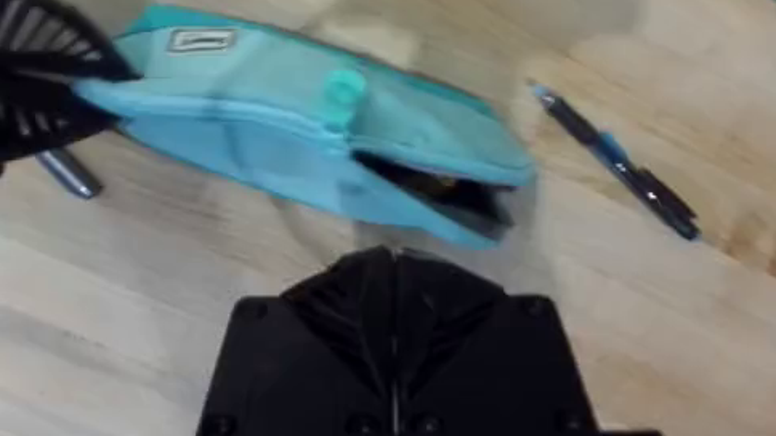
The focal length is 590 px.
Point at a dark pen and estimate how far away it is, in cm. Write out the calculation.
Position in the image: (654, 193)
Opposite edges: (530, 82), (700, 235)
Span in pixels = √((700 - 530)² + (235 - 82)²) = 229 px
Real span ≈ 14.2 cm
Depth = focal length · real span / span in pixels = 590 · 14.2 / 229 = 36.6 cm
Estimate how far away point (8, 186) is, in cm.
35.9
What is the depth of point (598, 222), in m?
0.369
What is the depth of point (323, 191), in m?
0.309
